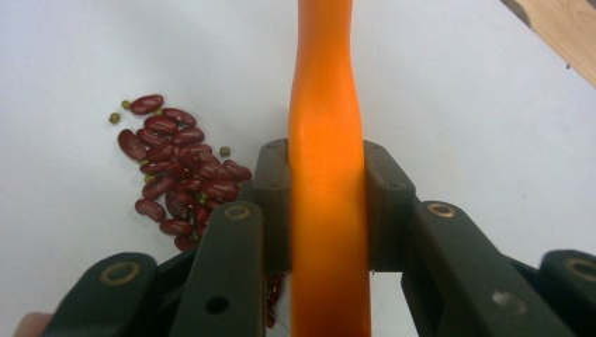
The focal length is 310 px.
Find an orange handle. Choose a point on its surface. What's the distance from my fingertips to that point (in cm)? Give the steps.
Where the fingertips would meet: at (321, 186), depth ~ 11.2 cm
Orange handle: at (329, 291), depth ~ 7.6 cm
Ahead = object depth - fingertip depth = 7.6 - 11.2 = -3.6 cm
Right of the fingertips ~ -0.1 cm
Down from the fingertips ~ 2.4 cm
Total distance = sqrt(ahead**2 + right**2 + down**2) = sqrt((-3.6)**2 + (-0.1)**2 + 2.4**2) = 4.3 cm
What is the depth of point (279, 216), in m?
0.074
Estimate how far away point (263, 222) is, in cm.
7.4
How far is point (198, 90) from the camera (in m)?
0.163
